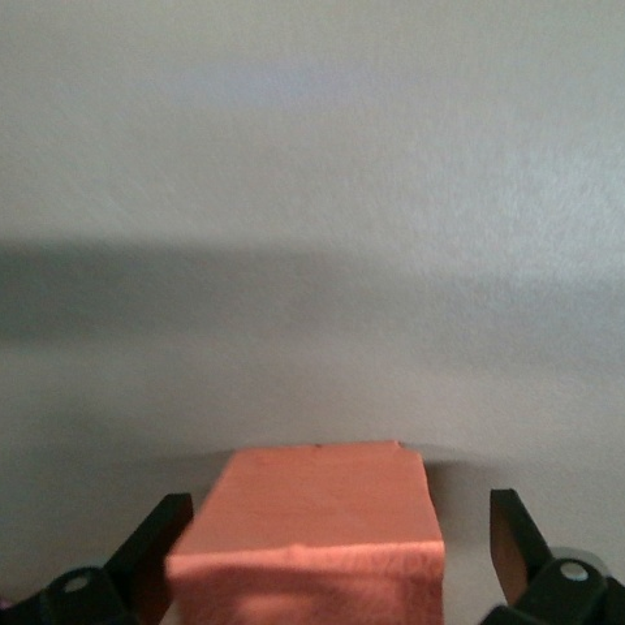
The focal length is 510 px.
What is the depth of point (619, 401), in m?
0.170
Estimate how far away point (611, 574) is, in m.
0.177
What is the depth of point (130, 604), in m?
0.110
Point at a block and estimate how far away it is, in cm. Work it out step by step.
Pixel: (309, 534)
Endpoints: (185, 533), (439, 533)
Span in the image = 439 − 185 = 254 px
Actual span ≈ 5.8 cm
Depth = focal length × actual span / span in the image = 510 × 5.8 / 254 = 11.6 cm
